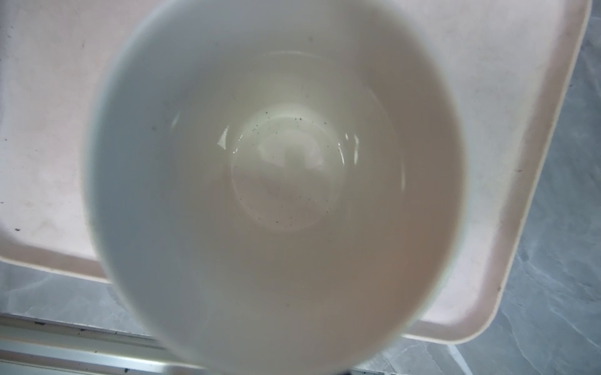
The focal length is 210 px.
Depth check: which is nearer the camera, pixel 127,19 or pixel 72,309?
Looks like pixel 127,19.
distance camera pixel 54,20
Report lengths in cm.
It's roughly 13.8 cm from the lens.
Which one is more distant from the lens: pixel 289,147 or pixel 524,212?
Pixel 524,212, it's more distant.
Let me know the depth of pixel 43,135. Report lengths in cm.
Around 14.4 cm.
